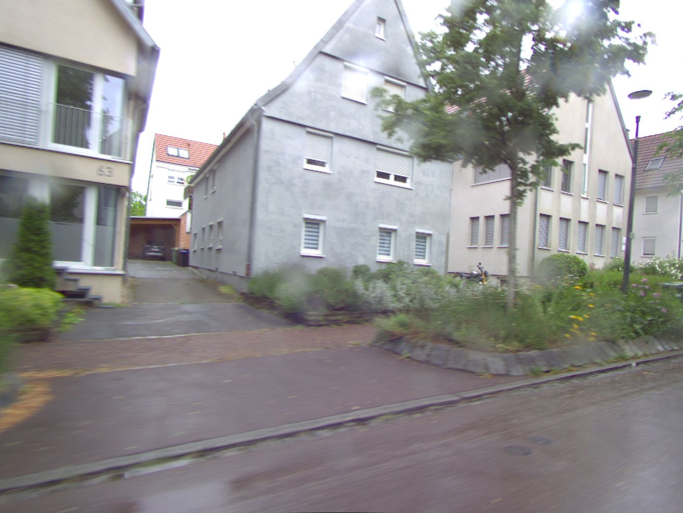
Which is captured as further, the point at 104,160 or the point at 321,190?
the point at 321,190

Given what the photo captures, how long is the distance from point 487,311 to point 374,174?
9.11m

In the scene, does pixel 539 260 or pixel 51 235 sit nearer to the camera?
pixel 51 235

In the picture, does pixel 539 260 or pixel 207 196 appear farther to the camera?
pixel 207 196

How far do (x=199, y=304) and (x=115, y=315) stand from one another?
7.61 feet

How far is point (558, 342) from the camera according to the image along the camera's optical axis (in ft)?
21.0

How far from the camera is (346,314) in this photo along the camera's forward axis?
9222 mm

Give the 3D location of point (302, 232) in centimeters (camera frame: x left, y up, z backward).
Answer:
(126, 74, -1351)

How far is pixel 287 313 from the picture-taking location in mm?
9555

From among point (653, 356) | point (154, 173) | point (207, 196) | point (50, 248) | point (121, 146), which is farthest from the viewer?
point (154, 173)

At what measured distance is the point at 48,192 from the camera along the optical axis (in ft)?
33.2

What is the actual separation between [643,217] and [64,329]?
32.1 m

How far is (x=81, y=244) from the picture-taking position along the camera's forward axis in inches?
412

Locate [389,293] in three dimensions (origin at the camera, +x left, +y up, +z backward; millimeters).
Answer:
(-1217, -881, -10559)

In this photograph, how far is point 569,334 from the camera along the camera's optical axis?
6.66m

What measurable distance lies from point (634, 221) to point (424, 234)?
2024 centimetres

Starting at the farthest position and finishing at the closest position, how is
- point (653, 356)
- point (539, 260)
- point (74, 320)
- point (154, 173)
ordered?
point (154, 173) > point (539, 260) > point (74, 320) > point (653, 356)

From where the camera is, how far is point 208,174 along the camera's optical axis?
816 inches

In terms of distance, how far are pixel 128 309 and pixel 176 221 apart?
25535 mm

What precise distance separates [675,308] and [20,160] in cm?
1441

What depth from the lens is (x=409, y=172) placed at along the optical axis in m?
15.5

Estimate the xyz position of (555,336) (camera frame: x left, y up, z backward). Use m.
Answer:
(-3.40, -1.21, -6.65)

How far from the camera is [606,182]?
74.1ft
